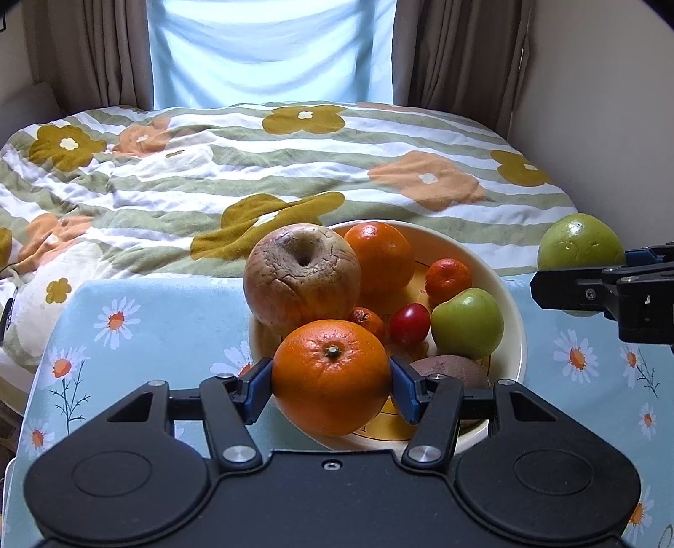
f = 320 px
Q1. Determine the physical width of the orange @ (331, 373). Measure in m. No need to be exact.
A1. 0.05 meters.

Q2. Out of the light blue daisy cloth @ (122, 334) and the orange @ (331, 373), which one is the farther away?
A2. The light blue daisy cloth.

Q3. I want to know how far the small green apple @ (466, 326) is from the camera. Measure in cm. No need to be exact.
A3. 19 centimeters.

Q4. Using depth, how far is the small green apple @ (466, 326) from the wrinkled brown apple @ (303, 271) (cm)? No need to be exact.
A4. 11 centimeters.

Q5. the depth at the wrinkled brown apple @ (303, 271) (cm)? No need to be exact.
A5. 17 centimeters.

